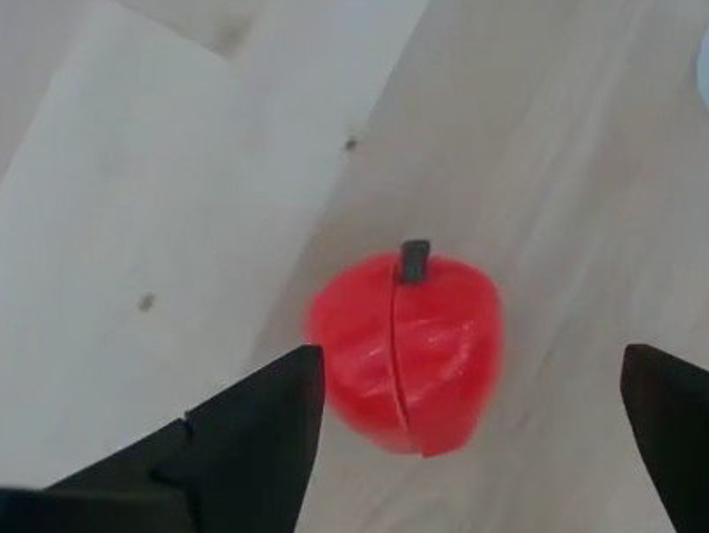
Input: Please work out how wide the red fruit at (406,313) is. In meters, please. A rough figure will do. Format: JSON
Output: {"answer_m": 0.06}
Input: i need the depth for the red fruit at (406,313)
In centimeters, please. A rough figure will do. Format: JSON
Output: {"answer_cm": 15}
